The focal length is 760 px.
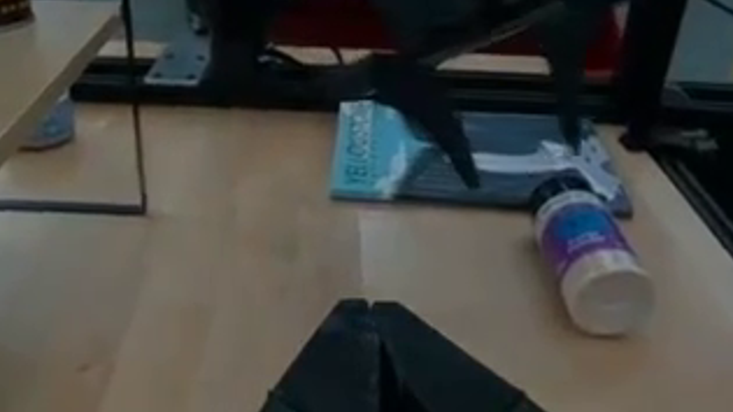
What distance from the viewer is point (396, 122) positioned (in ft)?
2.14

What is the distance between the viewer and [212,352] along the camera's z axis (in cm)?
39.6

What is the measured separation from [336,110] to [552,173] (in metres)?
0.21

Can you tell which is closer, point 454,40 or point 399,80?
point 454,40

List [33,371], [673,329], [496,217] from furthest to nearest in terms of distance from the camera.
[496,217], [673,329], [33,371]

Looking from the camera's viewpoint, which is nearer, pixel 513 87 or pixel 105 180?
pixel 105 180

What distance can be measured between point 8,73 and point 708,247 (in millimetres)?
447

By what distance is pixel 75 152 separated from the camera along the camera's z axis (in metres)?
0.59

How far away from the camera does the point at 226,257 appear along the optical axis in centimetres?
47.6

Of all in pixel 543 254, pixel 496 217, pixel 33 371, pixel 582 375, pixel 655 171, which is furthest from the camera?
pixel 655 171

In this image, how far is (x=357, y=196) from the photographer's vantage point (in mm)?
552

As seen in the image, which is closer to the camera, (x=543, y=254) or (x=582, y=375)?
(x=582, y=375)

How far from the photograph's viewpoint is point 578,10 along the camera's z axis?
15.99 inches

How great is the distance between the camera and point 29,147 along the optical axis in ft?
1.93

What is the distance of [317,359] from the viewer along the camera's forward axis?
8.5 cm

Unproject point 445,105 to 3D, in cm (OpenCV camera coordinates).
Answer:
(4.7, -6.0, 46.0)

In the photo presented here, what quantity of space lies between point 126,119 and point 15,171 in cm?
12.2

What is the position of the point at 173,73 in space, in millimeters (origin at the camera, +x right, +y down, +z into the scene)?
(-183, -125, 699)

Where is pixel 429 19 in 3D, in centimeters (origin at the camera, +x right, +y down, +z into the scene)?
(3.2, -9.8, 40.1)

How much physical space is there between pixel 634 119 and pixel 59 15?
1.643 feet

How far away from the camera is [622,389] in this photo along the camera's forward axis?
39.6 centimetres

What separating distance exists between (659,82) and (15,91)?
1.809 feet

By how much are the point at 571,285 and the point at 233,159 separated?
29.0 cm
